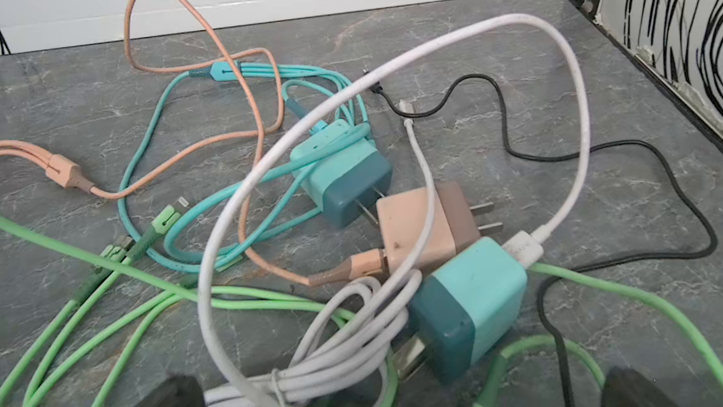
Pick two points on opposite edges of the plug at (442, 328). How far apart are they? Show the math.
True size ≈ 6.2 cm
Edge pixels: (401, 373), (512, 256)
Size in the image = √((512 - 401)² + (373 - 256)²) = 161 px
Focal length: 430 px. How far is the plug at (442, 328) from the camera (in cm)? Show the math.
Distance = focal length × true size / size in the image = 430 × 6.2 / 161 = 16.6 cm
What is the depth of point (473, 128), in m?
0.295
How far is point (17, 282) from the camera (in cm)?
22.7
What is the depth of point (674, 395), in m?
0.173
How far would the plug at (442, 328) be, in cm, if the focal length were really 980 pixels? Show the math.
Distance = focal length × true size / size in the image = 980 × 6.2 / 161 = 37.7 cm
